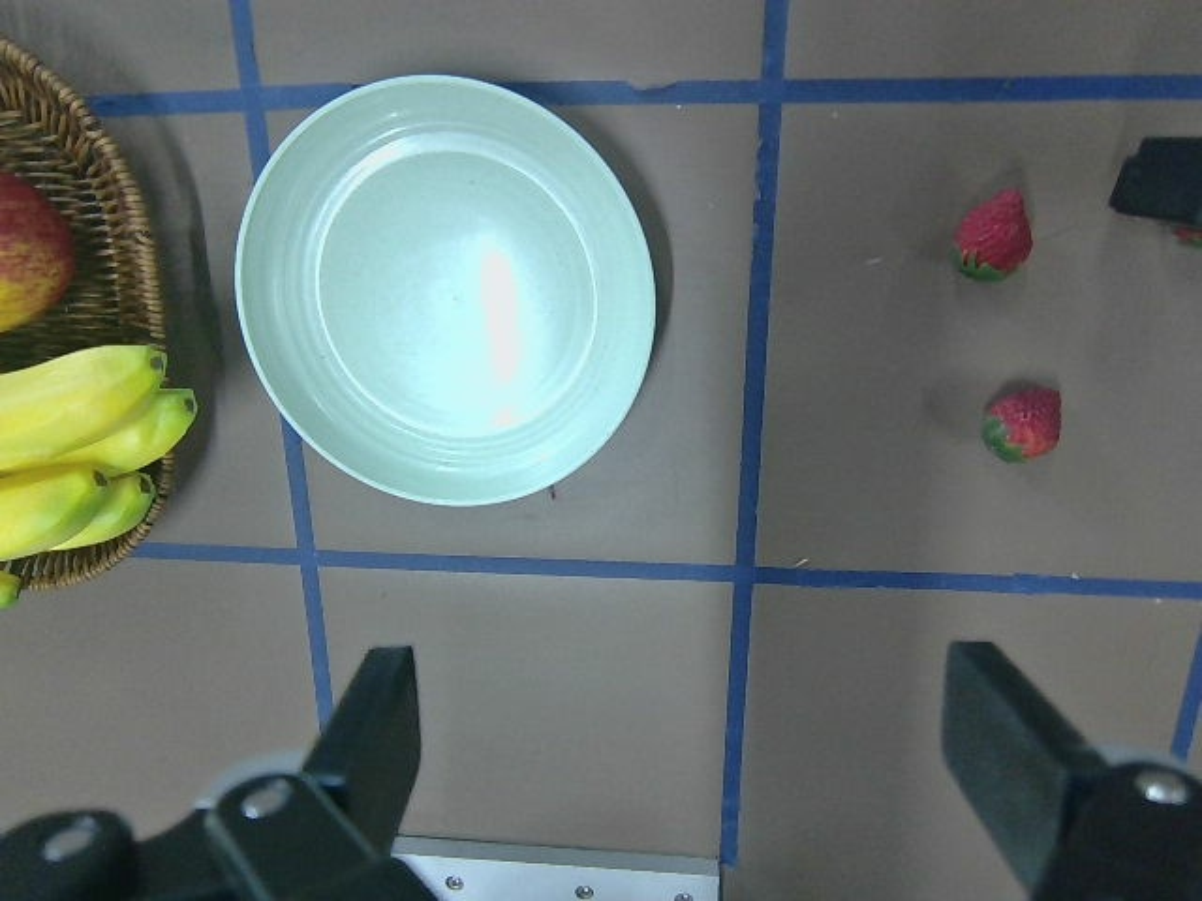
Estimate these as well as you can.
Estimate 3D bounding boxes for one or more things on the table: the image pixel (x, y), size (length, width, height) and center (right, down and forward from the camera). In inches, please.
- light green plate: [444, 288], [7.5, 7.5, 0.9], [-2.8, -2.8, 16.4] in

